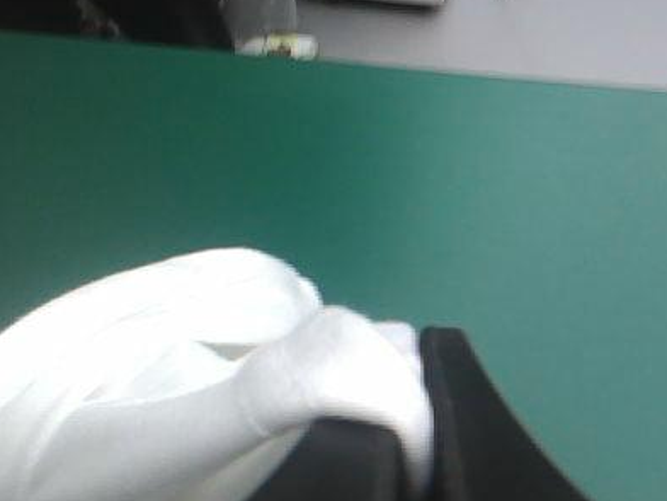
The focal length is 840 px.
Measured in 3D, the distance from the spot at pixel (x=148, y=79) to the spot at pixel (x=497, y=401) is 793mm.
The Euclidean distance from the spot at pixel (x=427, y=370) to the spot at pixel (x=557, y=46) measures 2067mm.
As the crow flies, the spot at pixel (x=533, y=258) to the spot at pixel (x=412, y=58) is 1501mm.
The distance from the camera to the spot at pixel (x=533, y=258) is 641mm.
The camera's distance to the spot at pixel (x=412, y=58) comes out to 2061mm.
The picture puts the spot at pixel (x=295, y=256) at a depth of 669mm.
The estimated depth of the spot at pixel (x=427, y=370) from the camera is 105mm.
